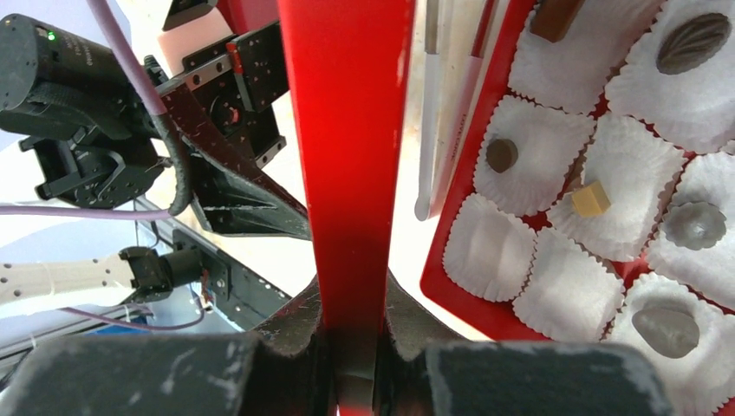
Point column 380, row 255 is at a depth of 70 millimetres.
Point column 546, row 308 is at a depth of 307 millimetres.
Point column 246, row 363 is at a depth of 32 millimetres.
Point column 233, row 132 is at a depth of 266 millimetres.
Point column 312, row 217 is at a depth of 65 millimetres.
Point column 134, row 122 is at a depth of 271 millimetres.
